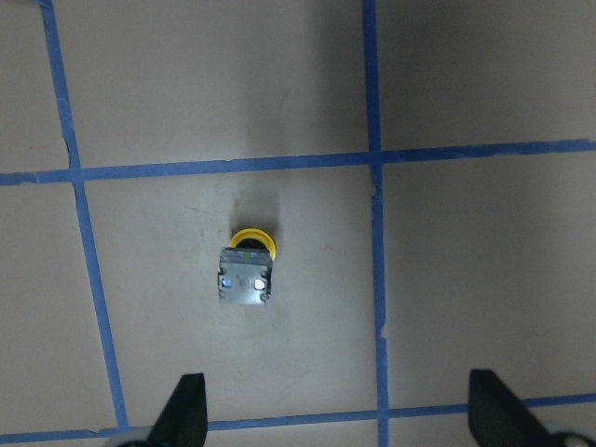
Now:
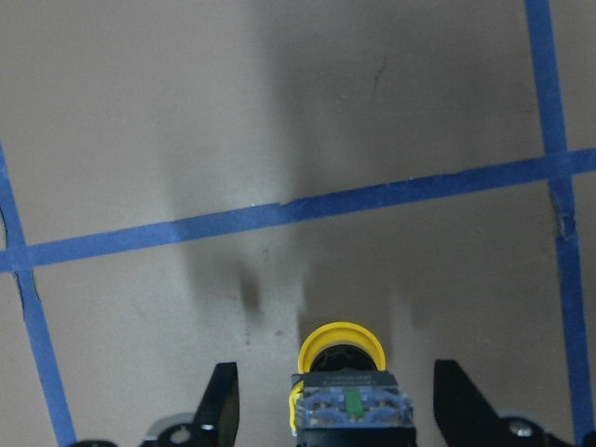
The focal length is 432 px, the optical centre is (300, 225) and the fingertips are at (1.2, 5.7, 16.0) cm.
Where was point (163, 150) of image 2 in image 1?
[163, 123]
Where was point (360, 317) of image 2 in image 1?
[263, 226]
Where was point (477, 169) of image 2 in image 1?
[333, 154]
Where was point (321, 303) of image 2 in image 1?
[243, 217]
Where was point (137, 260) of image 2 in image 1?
[144, 183]
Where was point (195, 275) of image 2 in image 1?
[175, 195]
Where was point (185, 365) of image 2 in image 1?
[166, 244]
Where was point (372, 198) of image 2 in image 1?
[276, 164]
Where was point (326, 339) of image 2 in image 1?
[246, 237]
